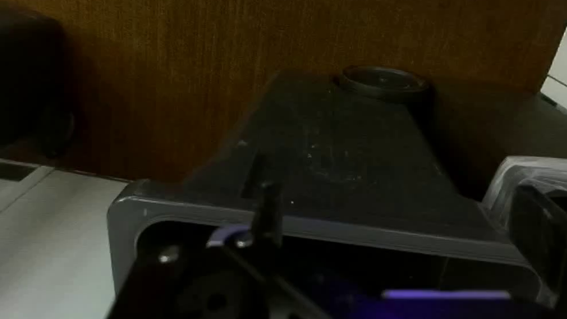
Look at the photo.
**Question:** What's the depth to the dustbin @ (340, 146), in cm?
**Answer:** 68.9 cm

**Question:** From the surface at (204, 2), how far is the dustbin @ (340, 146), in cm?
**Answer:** 59.4 cm

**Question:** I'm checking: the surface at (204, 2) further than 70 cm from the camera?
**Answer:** yes

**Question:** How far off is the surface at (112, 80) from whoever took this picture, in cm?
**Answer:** 117.4 cm

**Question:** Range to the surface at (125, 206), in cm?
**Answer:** 47.2 cm

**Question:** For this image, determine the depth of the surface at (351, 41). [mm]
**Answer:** 1059 mm

